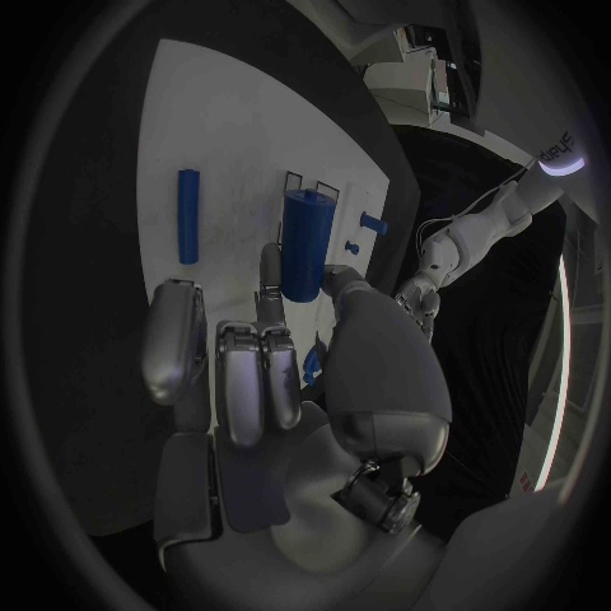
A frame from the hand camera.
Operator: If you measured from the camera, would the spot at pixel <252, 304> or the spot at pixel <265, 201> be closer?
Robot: the spot at pixel <265, 201>
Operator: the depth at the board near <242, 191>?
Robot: about 12.5cm
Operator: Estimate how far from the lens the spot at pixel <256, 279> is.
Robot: about 17.1cm
